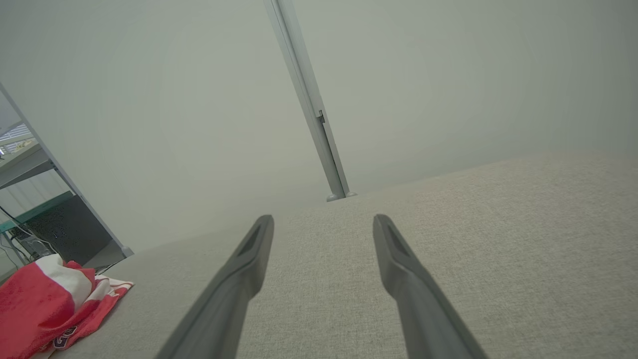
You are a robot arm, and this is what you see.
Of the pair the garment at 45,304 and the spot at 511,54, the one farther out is the spot at 511,54.
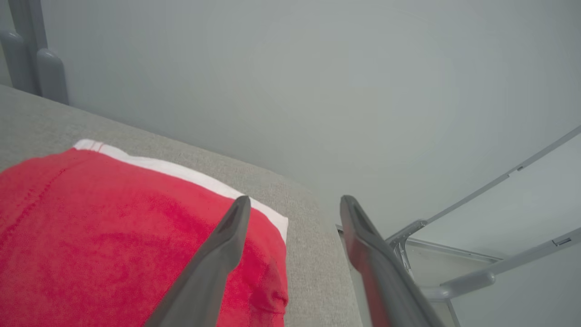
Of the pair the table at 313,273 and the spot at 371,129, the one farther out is the spot at 371,129.
